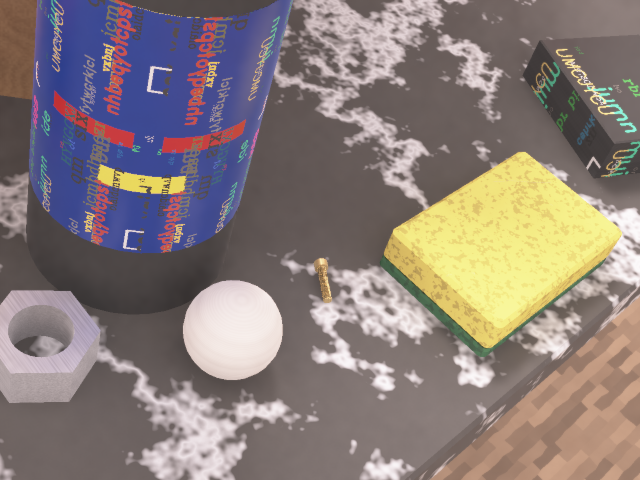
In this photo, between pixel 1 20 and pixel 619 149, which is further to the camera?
pixel 619 149

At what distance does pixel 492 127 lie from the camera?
1.912 feet

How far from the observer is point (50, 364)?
1.293 feet

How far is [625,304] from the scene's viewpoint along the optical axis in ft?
1.776

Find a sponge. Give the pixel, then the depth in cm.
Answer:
[499,251], 48.4 cm

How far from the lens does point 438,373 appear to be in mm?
461

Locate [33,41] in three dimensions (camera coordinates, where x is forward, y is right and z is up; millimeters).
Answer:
(487, -132, 91)

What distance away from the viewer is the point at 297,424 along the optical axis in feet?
1.400

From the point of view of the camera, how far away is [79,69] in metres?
0.355

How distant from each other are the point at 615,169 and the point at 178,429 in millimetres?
291

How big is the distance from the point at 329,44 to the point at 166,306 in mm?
217

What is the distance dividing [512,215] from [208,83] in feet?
0.653

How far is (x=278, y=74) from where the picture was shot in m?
0.569

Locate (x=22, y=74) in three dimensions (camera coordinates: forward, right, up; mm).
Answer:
(501, -141, 78)

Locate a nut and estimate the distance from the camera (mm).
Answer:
(52, 323), 419 mm

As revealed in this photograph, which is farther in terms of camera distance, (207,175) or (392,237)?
(392,237)

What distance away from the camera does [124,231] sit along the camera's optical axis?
0.404 metres

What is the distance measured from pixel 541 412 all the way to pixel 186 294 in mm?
987

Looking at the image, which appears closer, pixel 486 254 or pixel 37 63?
pixel 37 63
